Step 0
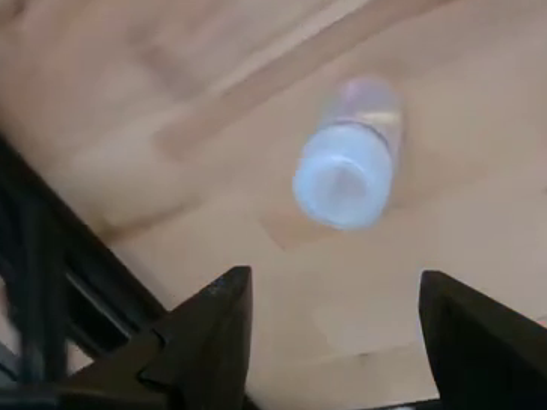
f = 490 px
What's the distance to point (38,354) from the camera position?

26.3 centimeters

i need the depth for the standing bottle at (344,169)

15.5 centimeters

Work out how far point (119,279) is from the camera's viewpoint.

30.6 centimeters

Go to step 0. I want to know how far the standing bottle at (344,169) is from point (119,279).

20.0 centimeters

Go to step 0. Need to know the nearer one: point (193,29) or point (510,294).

point (193,29)

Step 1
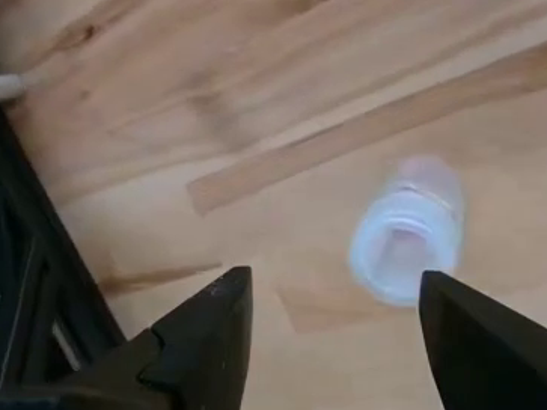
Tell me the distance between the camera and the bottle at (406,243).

13.9 centimeters

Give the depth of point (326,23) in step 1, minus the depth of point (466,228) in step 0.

-3.9 centimeters

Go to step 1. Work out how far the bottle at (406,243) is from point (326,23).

9.6 centimeters

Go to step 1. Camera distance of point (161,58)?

21.8 centimeters

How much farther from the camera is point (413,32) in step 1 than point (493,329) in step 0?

10.5 centimeters

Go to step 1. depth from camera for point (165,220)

24.8 centimeters

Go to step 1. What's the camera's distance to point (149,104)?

22.9 centimeters

